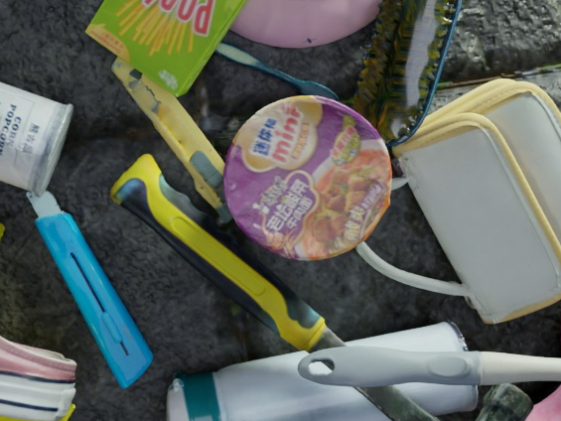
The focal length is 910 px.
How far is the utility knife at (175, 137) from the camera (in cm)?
69.1
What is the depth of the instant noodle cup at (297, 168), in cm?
64.8
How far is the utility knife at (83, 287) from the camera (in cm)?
68.9
